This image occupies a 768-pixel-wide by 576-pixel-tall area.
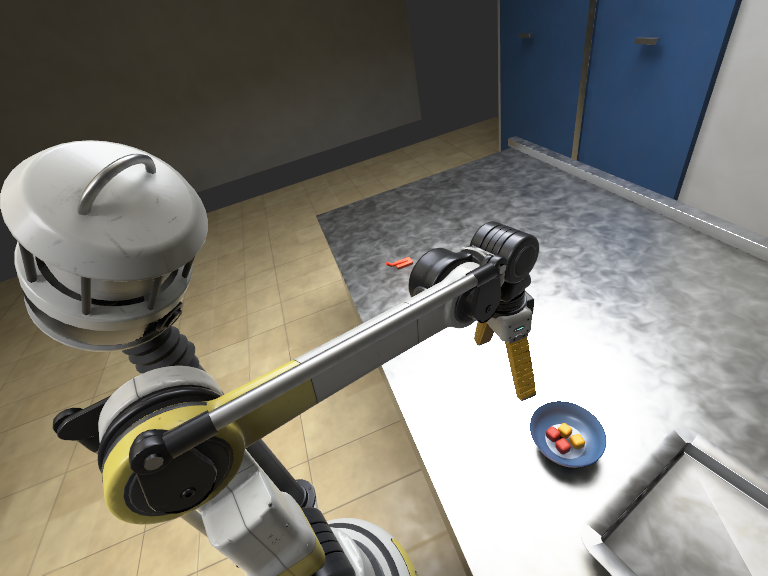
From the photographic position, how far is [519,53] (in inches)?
124.90

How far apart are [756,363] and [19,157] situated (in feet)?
24.01

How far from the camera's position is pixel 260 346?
2.84m

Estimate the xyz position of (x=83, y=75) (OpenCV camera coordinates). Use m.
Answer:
(-3.791, -2.681, 4.672)

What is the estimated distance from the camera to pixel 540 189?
6.651 ft

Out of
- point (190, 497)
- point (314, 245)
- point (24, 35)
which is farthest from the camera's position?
point (24, 35)

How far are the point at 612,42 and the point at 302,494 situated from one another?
9.861 feet

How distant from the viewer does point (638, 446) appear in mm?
952

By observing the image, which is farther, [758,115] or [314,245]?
[314,245]

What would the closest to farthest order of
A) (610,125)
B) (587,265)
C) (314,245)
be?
(587,265)
(610,125)
(314,245)

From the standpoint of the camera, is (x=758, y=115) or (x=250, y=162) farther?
(x=250, y=162)

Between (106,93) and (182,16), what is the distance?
55.50 inches

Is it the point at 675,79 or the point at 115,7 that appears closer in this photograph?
the point at 675,79

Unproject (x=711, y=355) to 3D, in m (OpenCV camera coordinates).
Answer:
(0.971, 0.200, 1.098)

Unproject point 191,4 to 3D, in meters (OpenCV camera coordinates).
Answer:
(-2.404, -3.541, 4.625)

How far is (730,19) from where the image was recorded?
69.08 inches

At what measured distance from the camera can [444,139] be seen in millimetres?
5391

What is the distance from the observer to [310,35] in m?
5.19

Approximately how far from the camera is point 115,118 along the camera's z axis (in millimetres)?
5014

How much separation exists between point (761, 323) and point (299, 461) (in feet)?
6.76

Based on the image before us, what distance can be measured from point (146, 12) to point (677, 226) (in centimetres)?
598.0

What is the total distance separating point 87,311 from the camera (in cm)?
32.7

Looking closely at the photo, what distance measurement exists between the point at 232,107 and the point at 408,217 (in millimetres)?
4600
